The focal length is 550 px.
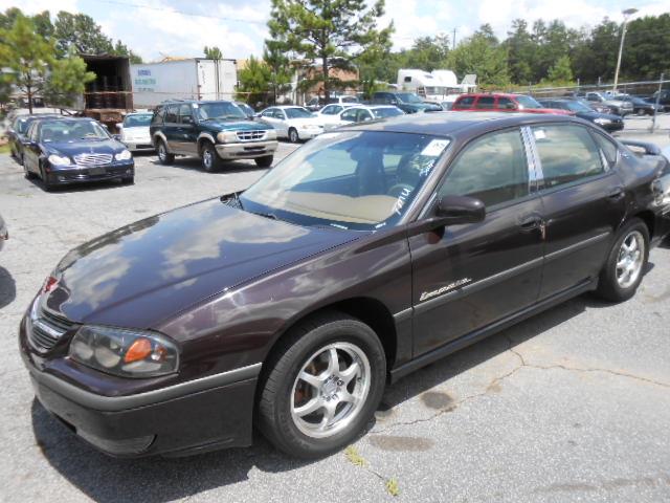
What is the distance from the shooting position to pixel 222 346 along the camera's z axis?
7.59 feet

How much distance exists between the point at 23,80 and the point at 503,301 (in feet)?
74.8

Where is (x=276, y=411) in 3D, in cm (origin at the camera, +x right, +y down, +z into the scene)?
(-26, 73, 250)

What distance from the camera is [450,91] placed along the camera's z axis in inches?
1756

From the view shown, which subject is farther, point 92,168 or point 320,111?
point 320,111

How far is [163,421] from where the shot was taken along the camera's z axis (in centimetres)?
226

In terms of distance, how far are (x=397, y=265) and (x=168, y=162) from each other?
13.9 meters

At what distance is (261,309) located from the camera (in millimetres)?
2412

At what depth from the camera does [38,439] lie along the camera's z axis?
290cm

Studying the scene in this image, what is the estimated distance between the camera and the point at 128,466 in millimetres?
2678

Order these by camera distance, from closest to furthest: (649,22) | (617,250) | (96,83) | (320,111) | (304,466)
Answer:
(304,466) → (617,250) → (320,111) → (96,83) → (649,22)

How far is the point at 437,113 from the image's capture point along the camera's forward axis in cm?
422

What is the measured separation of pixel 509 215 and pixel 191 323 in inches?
82.9

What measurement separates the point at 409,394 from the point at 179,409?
1533mm

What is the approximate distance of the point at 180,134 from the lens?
14.6 meters

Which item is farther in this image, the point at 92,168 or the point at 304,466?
the point at 92,168

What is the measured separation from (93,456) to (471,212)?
7.59ft

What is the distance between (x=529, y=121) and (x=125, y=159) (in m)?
9.61

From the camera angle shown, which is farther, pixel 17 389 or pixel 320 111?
pixel 320 111

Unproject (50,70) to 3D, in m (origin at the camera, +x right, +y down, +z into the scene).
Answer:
(-11.07, -7.03, 21.36)

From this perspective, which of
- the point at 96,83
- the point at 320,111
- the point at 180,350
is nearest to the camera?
the point at 180,350

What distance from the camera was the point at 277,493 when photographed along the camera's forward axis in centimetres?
250

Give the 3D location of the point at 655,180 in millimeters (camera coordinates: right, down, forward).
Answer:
(2729, -601, 4664)
